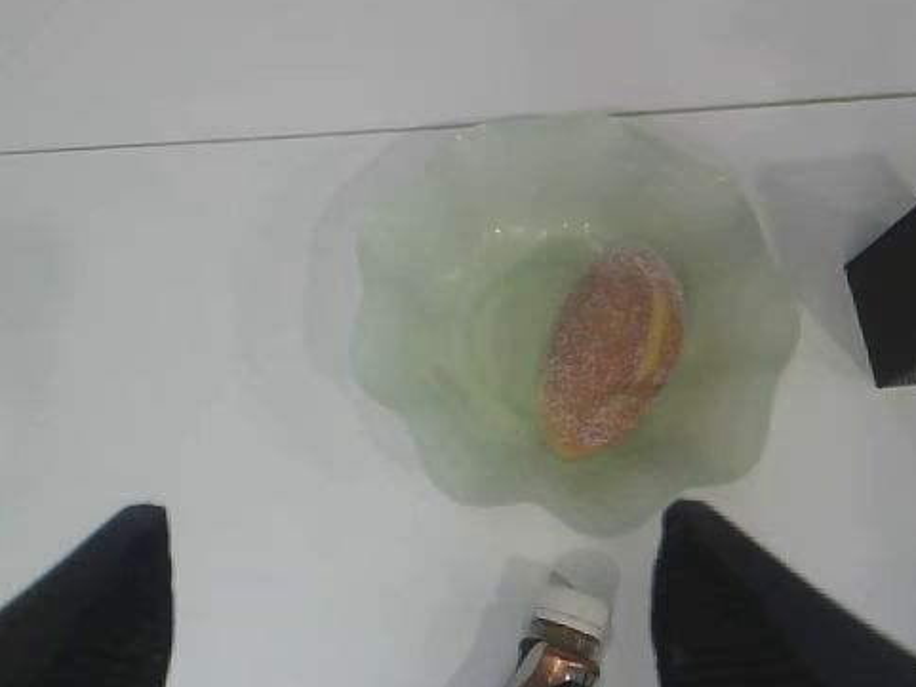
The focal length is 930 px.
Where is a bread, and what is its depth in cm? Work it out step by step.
Location: (616, 345)
Edges: (560, 453), (658, 256)
Size in pixels = sqrt((658 - 560)^2 + (453 - 256)^2) = 220 px
Physical size ≈ 11.3 cm
Depth = focal length * physical size / size in pixels = 930 * 11.3 / 220 = 47.8 cm
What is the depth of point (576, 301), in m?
0.457
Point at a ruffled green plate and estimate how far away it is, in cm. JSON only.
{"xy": [477, 250], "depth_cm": 51.9}
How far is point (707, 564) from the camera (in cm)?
10.0
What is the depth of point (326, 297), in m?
0.522
